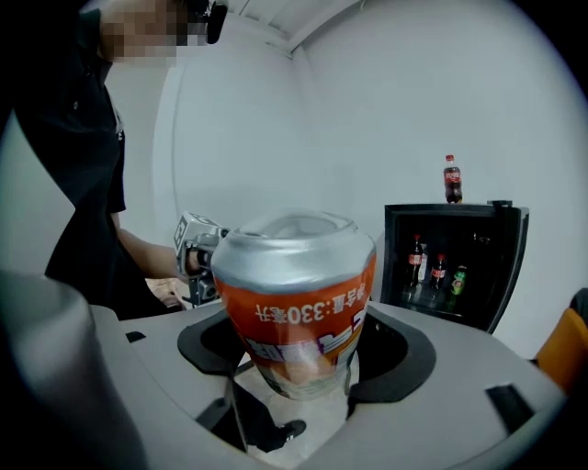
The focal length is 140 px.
Prompt: Tell me how far into the scene pixel <346, 192> sits, measured from the camera. Answer in centimetres. No need to be exact. Leave out the unit.
Response: 90

Prompt: Depth to the drink can at <299, 303>, please. Answer in centimetres. No need to be exact. Leave out the unit.
Response: 5

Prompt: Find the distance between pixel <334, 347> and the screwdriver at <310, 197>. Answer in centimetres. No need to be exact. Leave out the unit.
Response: not in this picture

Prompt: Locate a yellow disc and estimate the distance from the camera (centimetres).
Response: no yellow disc in this image

